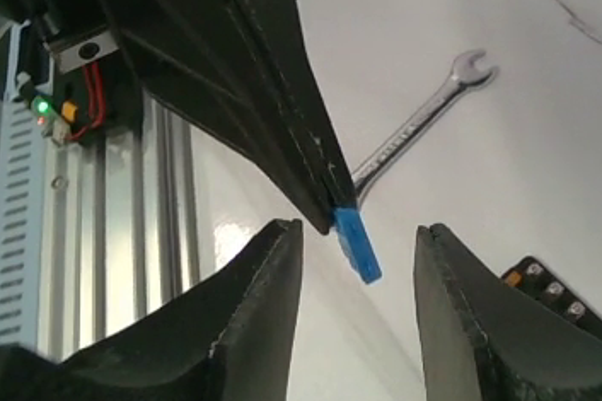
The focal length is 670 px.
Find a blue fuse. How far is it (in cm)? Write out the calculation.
Pixel: (352, 231)
Opposite edges: (342, 208), (370, 281)
Span in the image = √((370 - 342)² + (281 - 208)²) = 78 px
Physical span ≈ 2.0 cm
Distance from the camera = focal length × physical span / span in the image = 670 × 2.0 / 78 = 17.2 cm
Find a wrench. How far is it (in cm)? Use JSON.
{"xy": [464, 77], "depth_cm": 44.4}
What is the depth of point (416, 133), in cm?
43.7
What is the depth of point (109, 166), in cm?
48.6
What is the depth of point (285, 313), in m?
0.120
